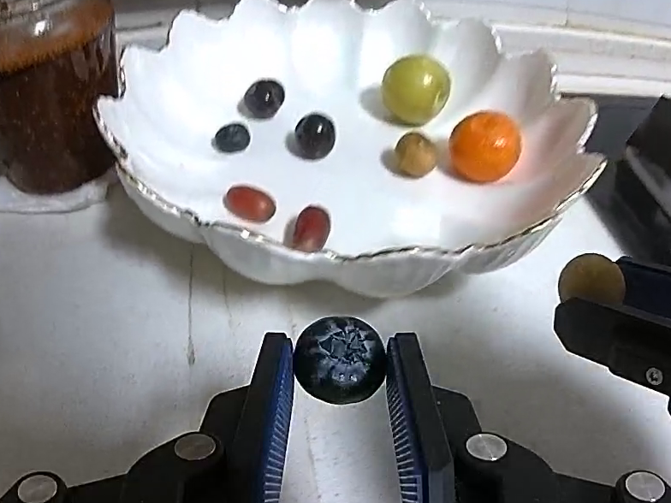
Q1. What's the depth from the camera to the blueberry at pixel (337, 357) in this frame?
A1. I'd estimate 0.115 metres.

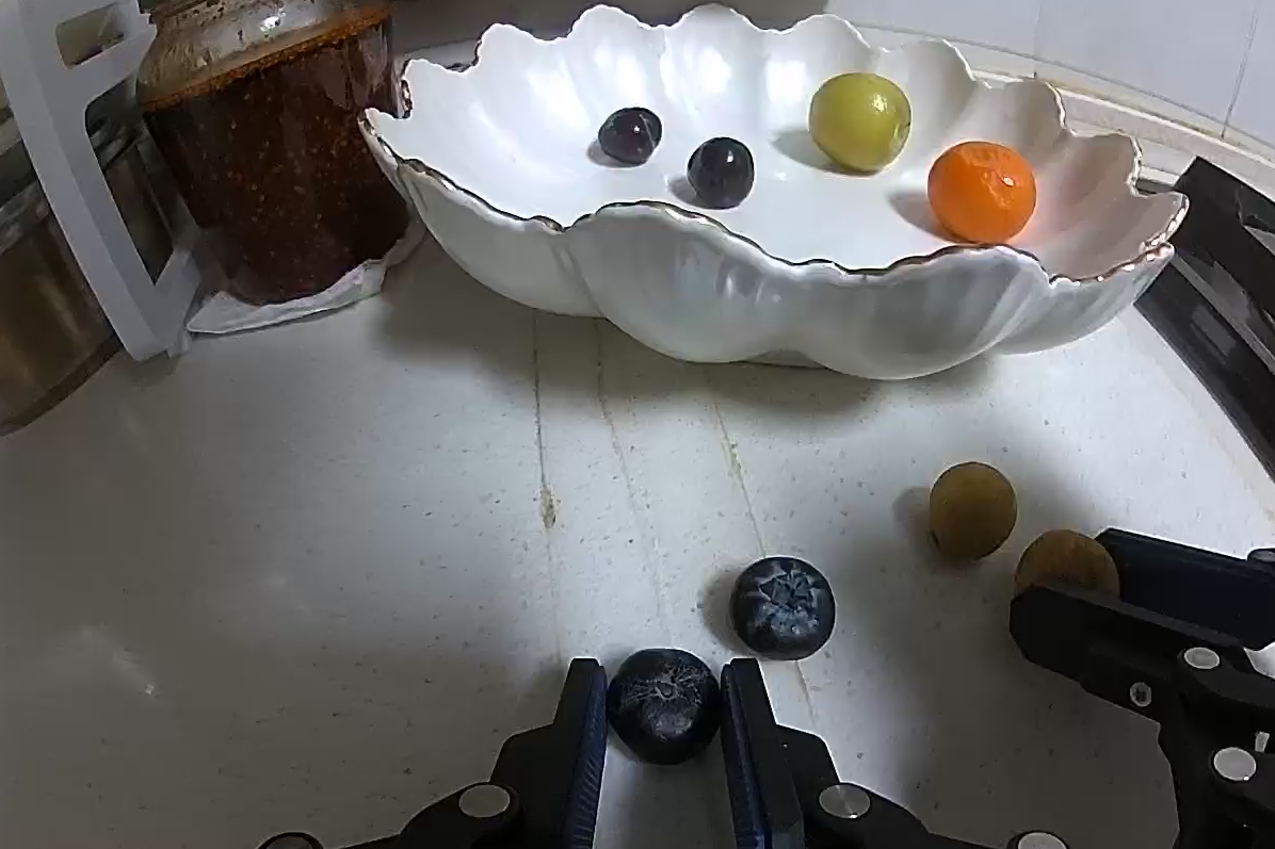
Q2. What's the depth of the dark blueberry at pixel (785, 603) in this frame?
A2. I'd estimate 0.127 metres.

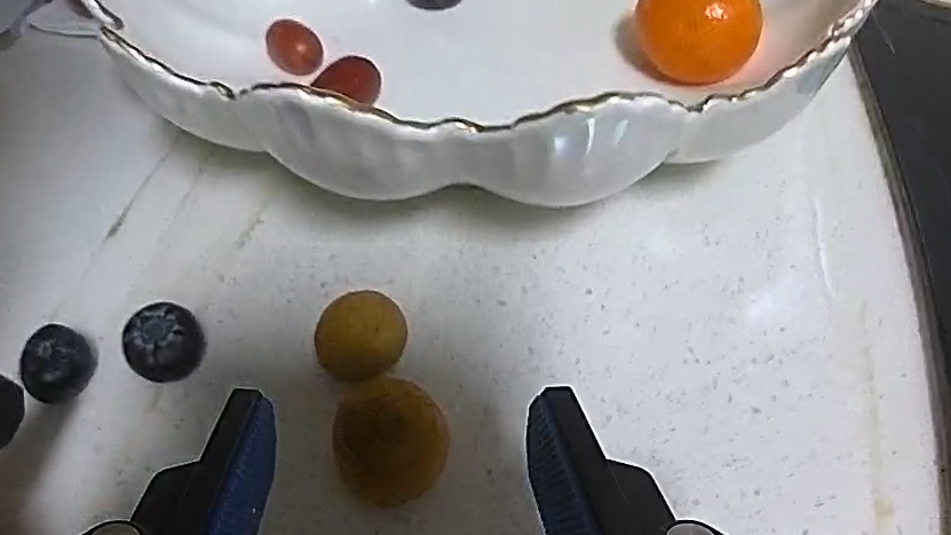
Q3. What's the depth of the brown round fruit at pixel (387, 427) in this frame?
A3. I'd estimate 0.145 metres.

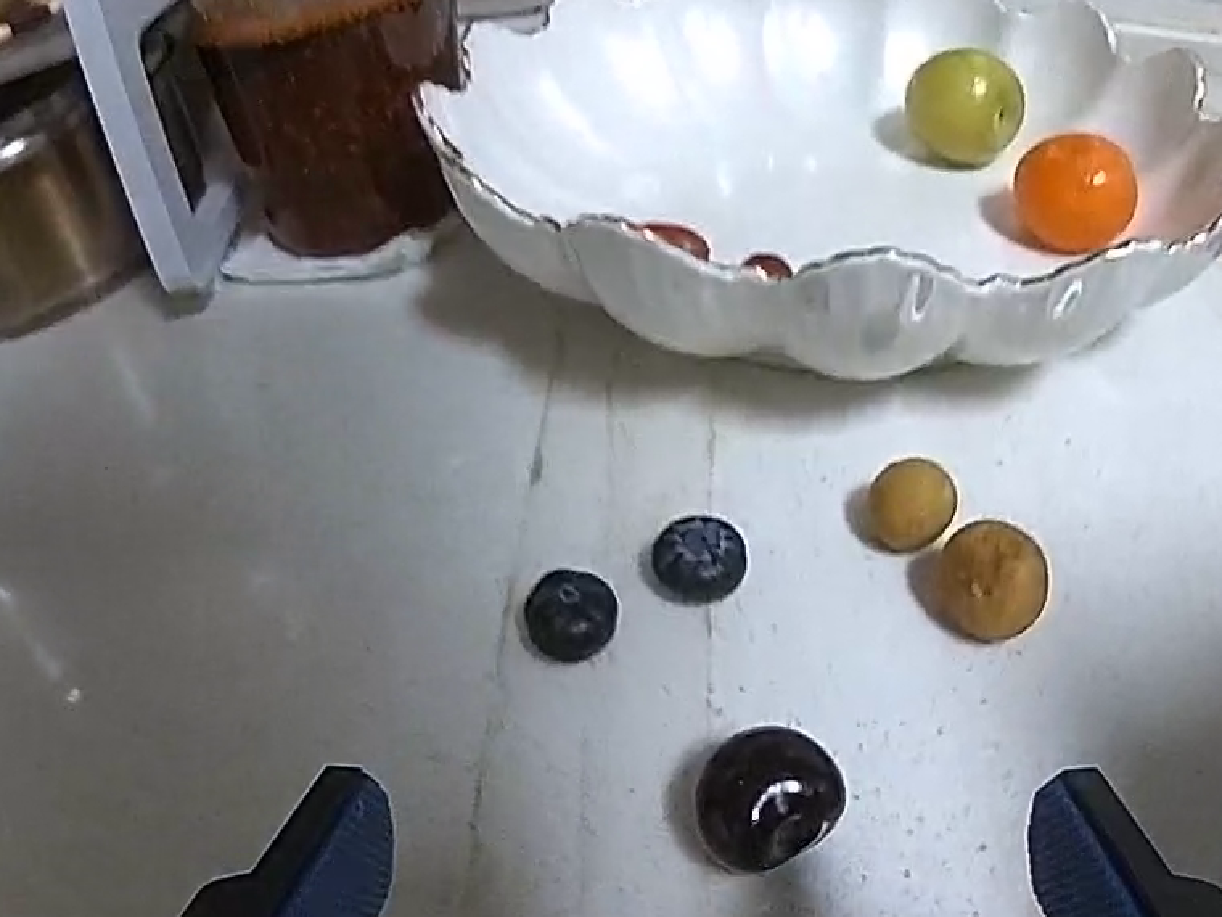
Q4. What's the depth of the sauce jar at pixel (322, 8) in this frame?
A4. I'd estimate 0.284 metres.

